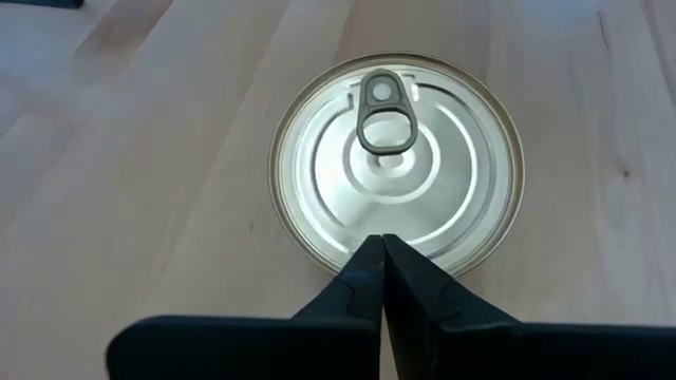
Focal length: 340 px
**Question:** 20 cm: is the can wider than that?
**Answer:** No

**Question:** What distance is the can from the camera at? A rough figure will do. Answer in a sentence.
**Answer:** The can lies at roughly 11 cm from the camera.

